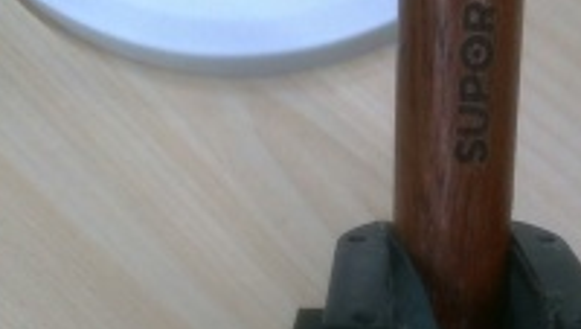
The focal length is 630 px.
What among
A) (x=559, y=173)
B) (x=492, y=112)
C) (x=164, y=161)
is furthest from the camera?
(x=164, y=161)

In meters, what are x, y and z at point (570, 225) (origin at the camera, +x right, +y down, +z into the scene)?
(0.082, 0.018, 0.175)

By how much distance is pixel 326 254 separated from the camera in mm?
185

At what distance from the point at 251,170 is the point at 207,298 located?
0.132 feet

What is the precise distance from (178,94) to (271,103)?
29mm

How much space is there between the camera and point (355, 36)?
0.192 meters

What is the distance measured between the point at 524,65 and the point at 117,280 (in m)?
0.139

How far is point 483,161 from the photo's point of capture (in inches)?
3.25

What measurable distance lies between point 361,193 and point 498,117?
4.21 inches

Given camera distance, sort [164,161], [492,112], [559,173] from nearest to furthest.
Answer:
1. [492,112]
2. [559,173]
3. [164,161]

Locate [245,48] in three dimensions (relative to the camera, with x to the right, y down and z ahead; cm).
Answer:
(-1.2, -3.4, 19.6)

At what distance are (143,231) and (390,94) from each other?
0.085m

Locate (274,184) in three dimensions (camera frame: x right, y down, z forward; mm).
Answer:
(-4, 6, 193)

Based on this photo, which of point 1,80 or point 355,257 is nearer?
point 355,257

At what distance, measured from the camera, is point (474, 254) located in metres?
0.084

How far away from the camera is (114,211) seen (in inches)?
7.86

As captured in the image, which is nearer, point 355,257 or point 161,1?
point 355,257

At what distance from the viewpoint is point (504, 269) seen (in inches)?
3.40

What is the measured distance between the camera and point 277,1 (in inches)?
7.81

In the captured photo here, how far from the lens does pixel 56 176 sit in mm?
206

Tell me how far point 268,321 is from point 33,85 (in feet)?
0.347

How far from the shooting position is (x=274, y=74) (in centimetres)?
20.1

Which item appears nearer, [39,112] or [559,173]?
[559,173]
